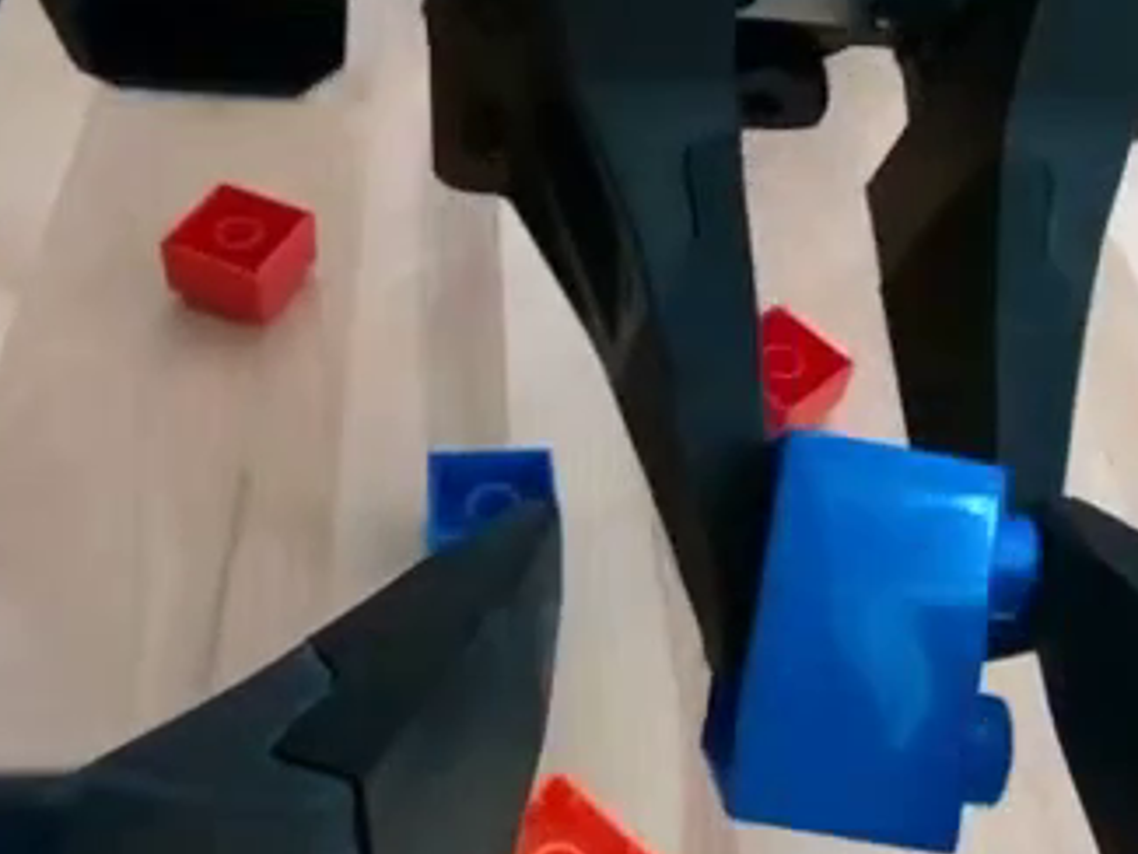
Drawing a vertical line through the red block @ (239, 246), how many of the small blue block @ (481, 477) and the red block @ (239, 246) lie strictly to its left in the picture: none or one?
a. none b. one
a.
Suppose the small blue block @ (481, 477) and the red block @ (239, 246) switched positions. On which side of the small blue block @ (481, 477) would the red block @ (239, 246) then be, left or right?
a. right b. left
a.
